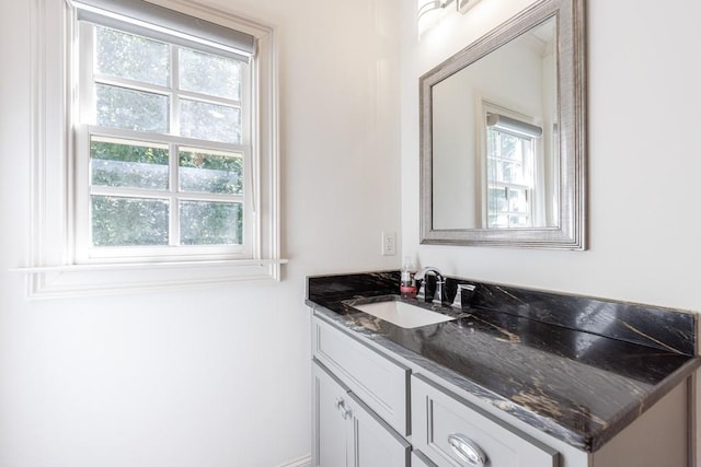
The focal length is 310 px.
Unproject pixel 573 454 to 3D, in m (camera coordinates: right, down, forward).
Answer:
(0.33, 0.33, 0.46)

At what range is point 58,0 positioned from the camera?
1004mm

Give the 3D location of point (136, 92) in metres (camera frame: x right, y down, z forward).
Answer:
(-0.79, -0.52, 1.15)

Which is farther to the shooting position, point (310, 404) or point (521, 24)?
point (310, 404)

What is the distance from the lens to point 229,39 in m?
1.22

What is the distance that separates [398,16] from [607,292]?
1610 mm

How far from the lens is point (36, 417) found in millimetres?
986

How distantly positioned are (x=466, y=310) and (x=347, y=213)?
0.68 m

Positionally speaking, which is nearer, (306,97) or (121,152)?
(121,152)

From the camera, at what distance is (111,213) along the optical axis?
1.10 m

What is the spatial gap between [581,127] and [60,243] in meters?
1.66

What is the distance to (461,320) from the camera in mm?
1061

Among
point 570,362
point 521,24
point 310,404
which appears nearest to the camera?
point 570,362

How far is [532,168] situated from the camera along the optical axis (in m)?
1.06

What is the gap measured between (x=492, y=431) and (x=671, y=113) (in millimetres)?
867

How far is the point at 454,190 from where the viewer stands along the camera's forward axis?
53.4 inches

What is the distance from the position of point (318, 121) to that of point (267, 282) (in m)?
0.76

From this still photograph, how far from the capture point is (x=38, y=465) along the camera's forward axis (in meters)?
0.99

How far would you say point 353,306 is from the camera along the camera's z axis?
1.29m

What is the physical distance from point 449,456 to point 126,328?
3.62ft

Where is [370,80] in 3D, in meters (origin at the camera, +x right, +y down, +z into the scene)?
(0.10, -0.78, 1.57)

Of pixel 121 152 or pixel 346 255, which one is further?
pixel 346 255

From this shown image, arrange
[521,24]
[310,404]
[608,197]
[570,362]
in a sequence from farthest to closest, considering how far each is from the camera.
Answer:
[310,404], [521,24], [608,197], [570,362]
